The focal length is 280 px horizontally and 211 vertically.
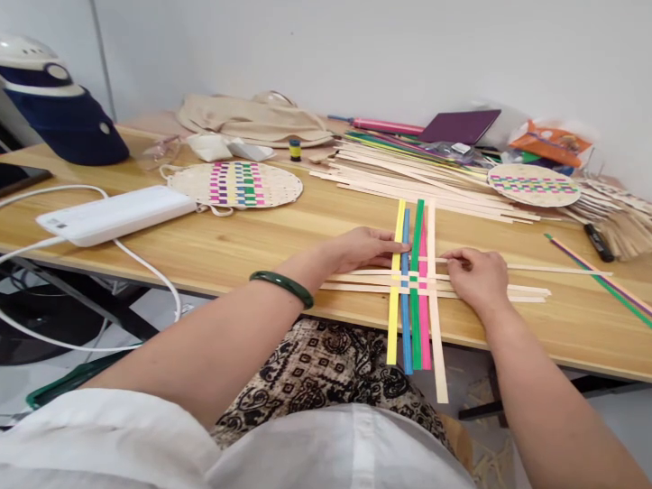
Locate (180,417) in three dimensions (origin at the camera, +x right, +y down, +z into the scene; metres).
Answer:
(-0.079, 0.126, 0.160)

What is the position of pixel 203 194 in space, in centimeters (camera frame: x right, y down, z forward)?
(-17.5, -9.4, 49.5)

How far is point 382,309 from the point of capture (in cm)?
32.2

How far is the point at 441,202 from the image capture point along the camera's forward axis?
0.528m

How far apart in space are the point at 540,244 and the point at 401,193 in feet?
0.926

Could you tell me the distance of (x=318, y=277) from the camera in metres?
0.295

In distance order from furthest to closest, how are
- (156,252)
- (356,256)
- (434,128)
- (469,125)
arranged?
(434,128) > (469,125) > (156,252) > (356,256)

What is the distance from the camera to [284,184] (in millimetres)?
550

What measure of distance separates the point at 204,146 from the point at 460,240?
48.3 centimetres

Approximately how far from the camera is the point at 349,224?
456 millimetres

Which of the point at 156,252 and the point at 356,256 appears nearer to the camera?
the point at 356,256

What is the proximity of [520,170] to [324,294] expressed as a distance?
0.571 meters

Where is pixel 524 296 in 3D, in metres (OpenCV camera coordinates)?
(0.273, 0.092, 0.339)

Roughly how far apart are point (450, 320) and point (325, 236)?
0.769ft

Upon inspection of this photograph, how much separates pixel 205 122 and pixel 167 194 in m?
0.379

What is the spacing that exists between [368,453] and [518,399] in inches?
6.73

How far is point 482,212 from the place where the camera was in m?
0.516

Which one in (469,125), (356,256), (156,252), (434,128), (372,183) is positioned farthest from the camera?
(434,128)

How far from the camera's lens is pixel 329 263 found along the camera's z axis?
30.9 centimetres

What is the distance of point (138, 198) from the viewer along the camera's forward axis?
0.446m

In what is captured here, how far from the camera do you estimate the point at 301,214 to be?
0.480 m

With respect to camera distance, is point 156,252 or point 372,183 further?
point 372,183
